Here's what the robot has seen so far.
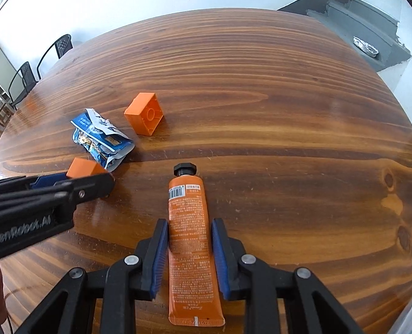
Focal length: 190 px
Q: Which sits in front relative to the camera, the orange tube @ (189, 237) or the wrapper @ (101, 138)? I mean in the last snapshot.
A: The orange tube
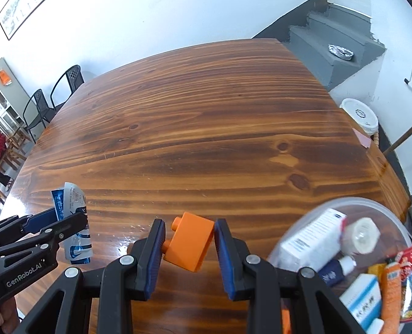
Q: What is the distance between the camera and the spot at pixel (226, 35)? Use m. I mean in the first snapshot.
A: About 0.296 m
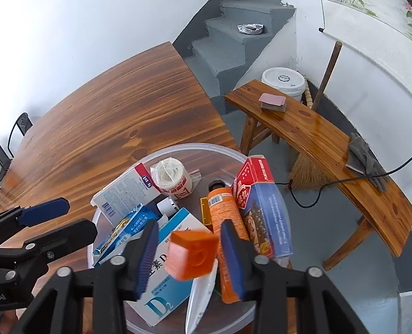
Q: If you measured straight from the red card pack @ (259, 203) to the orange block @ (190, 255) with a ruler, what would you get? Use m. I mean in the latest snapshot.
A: About 0.067 m
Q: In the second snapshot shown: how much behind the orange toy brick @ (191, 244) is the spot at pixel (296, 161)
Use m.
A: About 0.148 m
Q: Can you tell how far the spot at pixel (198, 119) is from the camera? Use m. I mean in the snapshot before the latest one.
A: About 0.339 m
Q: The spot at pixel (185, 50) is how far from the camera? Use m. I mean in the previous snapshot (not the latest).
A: About 0.634 m
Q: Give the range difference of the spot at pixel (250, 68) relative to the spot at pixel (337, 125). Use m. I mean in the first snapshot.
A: About 0.059 m
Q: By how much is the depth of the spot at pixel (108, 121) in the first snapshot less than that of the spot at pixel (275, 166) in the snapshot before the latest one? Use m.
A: 0.083 m
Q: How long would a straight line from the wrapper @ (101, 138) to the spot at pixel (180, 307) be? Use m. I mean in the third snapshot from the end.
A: About 0.151 m
